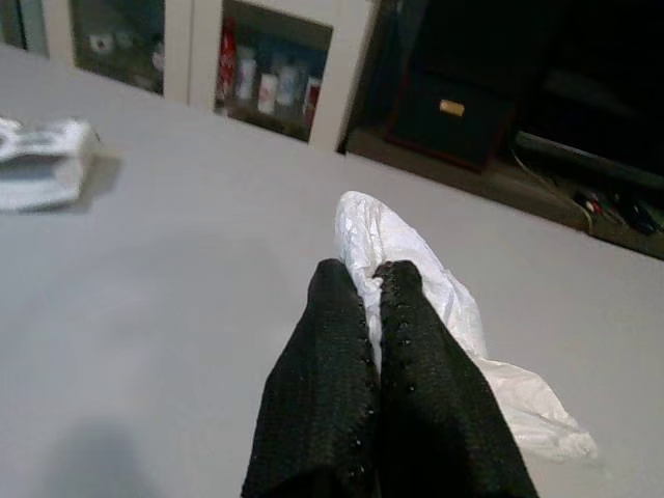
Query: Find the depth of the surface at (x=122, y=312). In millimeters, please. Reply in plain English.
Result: Measured from the camera, the surface at (x=122, y=312) is 225mm away.
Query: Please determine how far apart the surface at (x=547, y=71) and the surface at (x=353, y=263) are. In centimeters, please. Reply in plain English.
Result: Straight-line distance, the surface at (x=547, y=71) to the surface at (x=353, y=263): 96.3cm.
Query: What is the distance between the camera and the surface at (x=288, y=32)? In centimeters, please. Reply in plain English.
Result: The range from the camera to the surface at (x=288, y=32) is 85.7cm.
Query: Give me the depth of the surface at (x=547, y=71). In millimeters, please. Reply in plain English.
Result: In camera coordinates, the surface at (x=547, y=71) has a depth of 868mm.
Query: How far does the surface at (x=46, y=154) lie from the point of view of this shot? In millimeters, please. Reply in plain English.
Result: Measured from the camera, the surface at (x=46, y=154) is 293mm away.
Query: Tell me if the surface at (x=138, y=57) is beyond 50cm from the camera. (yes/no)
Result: yes
